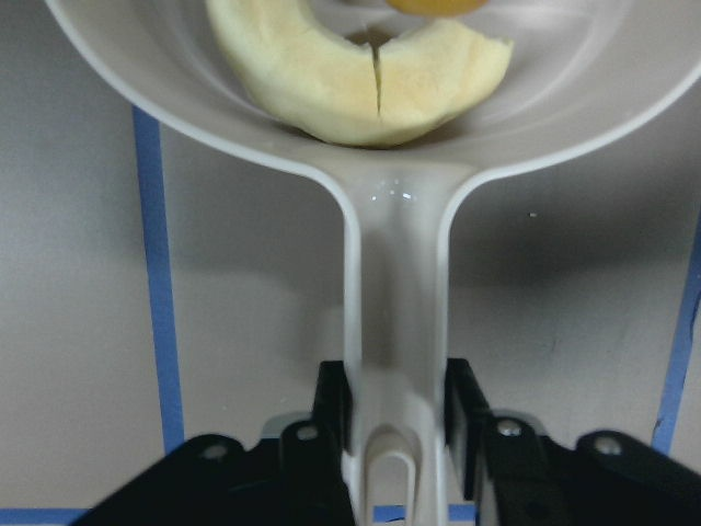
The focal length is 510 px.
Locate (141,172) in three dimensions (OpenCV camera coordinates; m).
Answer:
(-0.087, -0.036, 0.204)

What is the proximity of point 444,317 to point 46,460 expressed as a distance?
20.5 centimetres

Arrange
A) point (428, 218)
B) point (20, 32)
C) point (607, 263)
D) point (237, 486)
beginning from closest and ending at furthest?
1. point (237, 486)
2. point (428, 218)
3. point (20, 32)
4. point (607, 263)

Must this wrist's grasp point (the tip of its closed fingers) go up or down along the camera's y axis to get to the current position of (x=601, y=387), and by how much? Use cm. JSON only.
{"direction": "down", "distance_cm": 2.1}

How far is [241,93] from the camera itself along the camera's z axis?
190 mm

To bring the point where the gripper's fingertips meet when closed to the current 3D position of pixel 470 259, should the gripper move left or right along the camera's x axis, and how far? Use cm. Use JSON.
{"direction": "right", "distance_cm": 3.7}

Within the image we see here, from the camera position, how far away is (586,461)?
0.103m

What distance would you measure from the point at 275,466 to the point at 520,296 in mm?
156

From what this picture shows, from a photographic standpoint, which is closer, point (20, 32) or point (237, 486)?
point (237, 486)

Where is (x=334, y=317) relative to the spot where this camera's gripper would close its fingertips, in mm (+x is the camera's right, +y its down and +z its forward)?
(-22, -14, 66)

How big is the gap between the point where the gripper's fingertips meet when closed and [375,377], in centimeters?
0.7

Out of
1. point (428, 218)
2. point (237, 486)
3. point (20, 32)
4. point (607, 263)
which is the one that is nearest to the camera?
point (237, 486)

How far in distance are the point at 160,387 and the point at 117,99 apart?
124 mm

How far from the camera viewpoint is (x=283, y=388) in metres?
0.233

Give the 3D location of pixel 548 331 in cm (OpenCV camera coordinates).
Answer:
(8.6, 3.2, 23.3)

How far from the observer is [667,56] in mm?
159

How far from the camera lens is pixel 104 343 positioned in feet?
0.732

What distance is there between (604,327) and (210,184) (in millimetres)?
184

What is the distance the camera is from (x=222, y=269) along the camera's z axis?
217 mm

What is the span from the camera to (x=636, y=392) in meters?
0.244

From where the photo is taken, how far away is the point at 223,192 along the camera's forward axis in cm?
20.8

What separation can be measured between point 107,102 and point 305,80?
3.41 inches

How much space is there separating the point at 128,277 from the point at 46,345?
0.049 m

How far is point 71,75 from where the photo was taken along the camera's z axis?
19.3 centimetres

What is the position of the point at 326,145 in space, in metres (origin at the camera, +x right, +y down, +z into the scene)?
(-0.011, -0.040, 0.178)

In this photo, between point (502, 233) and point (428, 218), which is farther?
point (502, 233)
